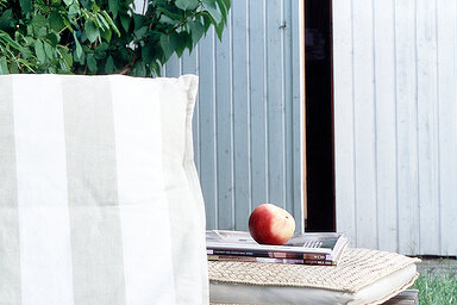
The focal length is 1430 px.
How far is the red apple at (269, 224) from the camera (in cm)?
312.9
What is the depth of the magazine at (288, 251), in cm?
309.0
